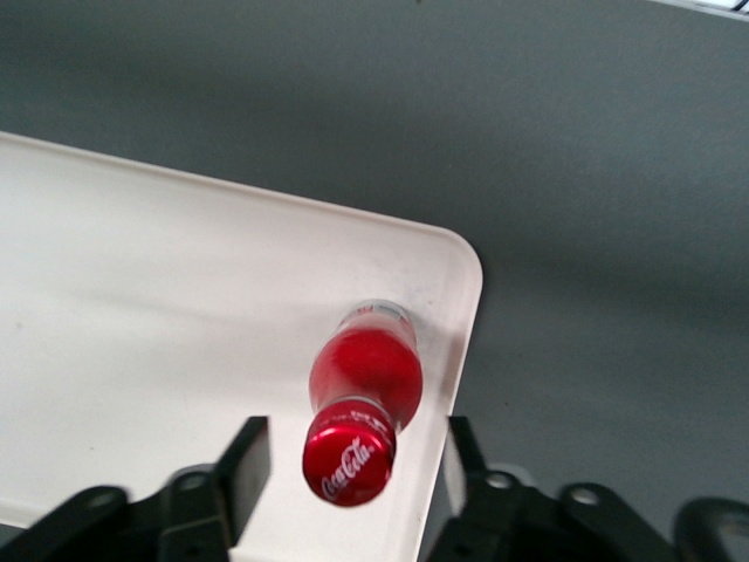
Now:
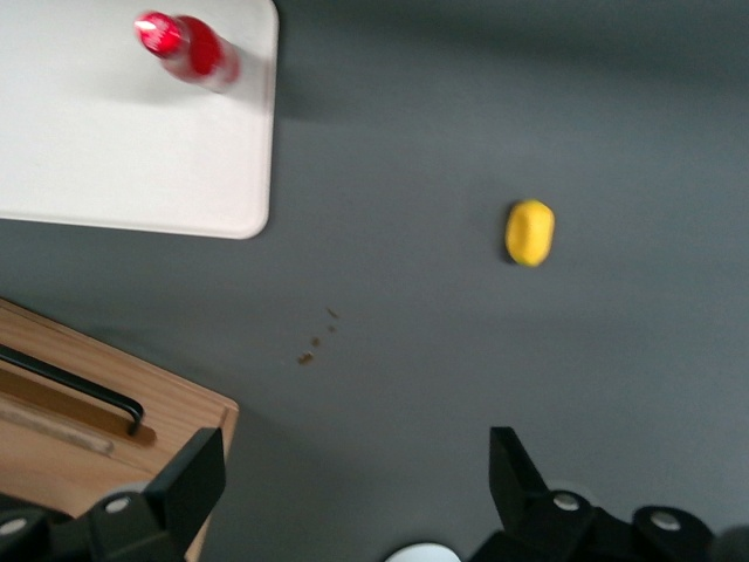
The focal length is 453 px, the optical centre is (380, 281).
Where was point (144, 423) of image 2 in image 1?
out of view
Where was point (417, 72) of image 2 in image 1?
[686, 366]
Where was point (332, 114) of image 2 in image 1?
[543, 418]
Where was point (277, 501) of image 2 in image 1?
out of view
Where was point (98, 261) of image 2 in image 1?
out of view
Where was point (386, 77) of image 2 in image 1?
[636, 372]
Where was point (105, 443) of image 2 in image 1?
out of view
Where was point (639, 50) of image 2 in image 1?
out of view
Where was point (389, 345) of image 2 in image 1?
out of view
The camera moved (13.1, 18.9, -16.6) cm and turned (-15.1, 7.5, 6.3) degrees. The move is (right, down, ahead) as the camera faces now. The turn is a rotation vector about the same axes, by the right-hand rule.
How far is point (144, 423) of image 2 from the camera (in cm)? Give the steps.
Same point in image 1: out of view, so can't triangulate
Estimated depth ≈ 48.0 cm
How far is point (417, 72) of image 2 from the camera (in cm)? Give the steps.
Same point in image 1: (686, 366)
Lens distortion: small
Without the rotation = (686, 366) rotated by (15.1, -7.5, -6.3) degrees = (605, 216)
Shift in x = 605 - 417 = 188 px
Pixels from centre = 605 - 380 = 225 px
Depth = (focal length * move right - pixels from centre * move ahead) / shift = (453 * 13.1 - 225 * (-16.6)) / 188 = (5934.3 - (-3735)) / 188 = 9669.3 / 188 = 51.4 cm
